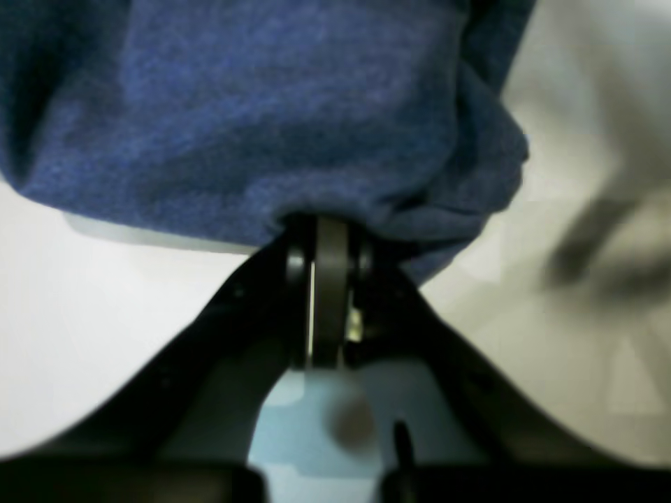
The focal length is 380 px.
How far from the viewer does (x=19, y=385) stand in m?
0.12

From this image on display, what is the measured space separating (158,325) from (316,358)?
6.1 centimetres

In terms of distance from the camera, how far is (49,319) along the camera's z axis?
12.3 cm

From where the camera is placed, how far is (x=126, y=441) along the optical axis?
49 millimetres

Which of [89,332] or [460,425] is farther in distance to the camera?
[89,332]

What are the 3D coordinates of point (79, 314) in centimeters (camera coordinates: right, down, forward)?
(-8.5, 2.1, 12.4)

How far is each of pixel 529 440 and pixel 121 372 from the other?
12.4 centimetres

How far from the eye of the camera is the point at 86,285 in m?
0.12

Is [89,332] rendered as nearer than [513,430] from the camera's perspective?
No

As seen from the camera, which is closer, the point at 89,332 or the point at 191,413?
the point at 191,413

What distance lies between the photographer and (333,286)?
0.09 metres

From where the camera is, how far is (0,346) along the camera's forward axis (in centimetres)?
12.3

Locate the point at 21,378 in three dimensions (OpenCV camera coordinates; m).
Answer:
(-0.105, 0.043, 0.124)

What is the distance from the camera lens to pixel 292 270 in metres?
0.09

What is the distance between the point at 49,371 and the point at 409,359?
0.12m

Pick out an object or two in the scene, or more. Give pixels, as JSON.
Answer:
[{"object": "t-shirt", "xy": [237, 119]}]

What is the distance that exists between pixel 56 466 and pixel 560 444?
0.06 metres

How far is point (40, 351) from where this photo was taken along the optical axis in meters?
0.12
